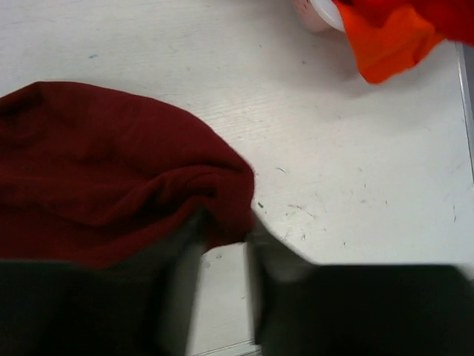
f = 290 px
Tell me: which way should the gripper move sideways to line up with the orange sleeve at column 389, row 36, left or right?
right

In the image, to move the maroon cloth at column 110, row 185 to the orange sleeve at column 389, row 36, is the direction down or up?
up

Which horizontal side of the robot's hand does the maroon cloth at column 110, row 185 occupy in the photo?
left

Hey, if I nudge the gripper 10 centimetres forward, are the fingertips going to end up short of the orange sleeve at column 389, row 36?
yes

